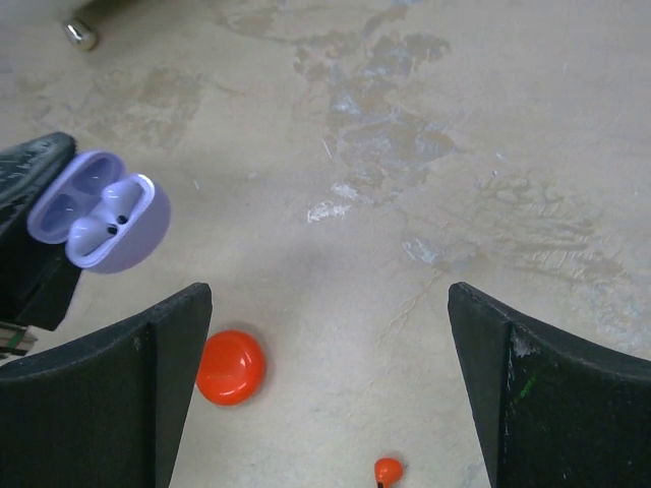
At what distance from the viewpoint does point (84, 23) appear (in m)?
0.408

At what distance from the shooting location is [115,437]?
85mm

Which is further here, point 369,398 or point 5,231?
point 369,398

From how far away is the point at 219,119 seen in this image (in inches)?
13.58

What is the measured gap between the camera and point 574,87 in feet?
0.878

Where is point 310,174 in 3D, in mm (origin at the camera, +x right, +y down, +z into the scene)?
(-16, -57, 306)

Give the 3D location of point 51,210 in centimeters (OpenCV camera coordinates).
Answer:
(-12.0, -1.6, 16.8)

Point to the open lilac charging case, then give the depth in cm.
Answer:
(100,210), 17.4 cm

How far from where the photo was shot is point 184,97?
1.192 ft

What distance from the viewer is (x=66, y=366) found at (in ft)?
0.239

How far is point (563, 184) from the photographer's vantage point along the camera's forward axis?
0.253 m

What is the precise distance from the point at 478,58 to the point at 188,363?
0.288 m

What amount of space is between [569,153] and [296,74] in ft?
0.712

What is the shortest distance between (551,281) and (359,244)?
12.3 cm

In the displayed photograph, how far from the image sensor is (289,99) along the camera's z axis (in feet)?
1.083

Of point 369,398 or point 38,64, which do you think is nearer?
point 369,398

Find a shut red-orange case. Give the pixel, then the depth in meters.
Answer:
(231, 367), 0.263 meters

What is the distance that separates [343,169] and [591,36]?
0.639 ft

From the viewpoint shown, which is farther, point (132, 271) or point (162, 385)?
point (132, 271)
